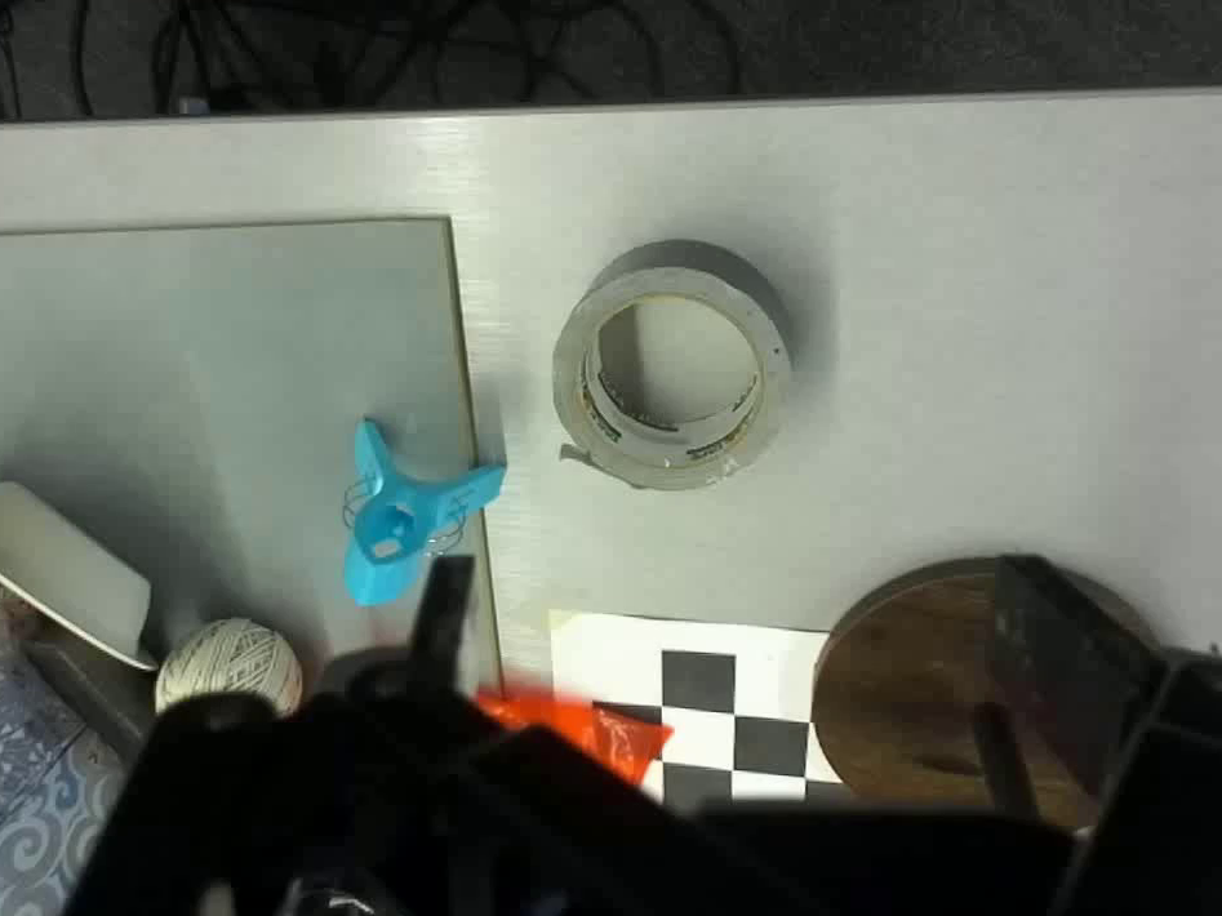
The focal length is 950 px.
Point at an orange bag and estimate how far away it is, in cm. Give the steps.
Position in the image: (618, 739)
Endpoints: (511, 693), (654, 757)
Apparent size = sqrt((654 - 511)^2 + (757 - 693)^2) = 157 px
Actual size: about 9.1 cm
Distance from the camera = focal length * actual size / apparent size = 950 * 9.1 / 157 = 55.1 cm
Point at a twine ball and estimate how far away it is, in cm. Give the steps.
Position in the image: (234, 659)
Endpoints: (161, 664), (300, 668)
Apparent size = sqrt((300 - 161)^2 + (668 - 664)^2) = 139 px
Actual size: about 7.7 cm
Distance from the camera = focal length * actual size / apparent size = 950 * 7.7 / 139 = 52.6 cm
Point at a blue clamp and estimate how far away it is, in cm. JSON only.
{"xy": [412, 507], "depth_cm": 44.2}
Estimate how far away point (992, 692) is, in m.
0.469
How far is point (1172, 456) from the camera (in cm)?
41.7
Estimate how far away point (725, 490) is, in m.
0.476
